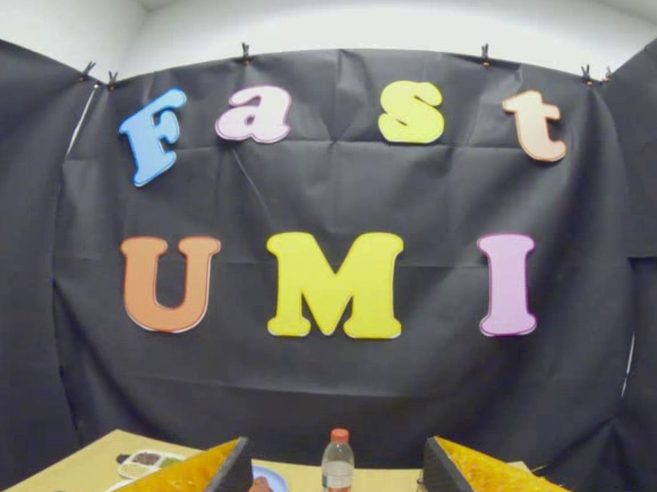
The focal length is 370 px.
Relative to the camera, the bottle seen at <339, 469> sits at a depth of 53.8 cm.
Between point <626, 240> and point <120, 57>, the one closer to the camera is point <626, 240>.
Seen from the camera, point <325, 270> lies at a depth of 93.8 cm.
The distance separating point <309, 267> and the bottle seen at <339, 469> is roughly 57.0 cm.
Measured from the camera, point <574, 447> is 72.6 cm away.
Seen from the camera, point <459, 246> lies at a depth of 90.7 cm.
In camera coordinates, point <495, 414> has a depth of 81.9 cm.
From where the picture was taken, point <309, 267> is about 94.3 cm away.
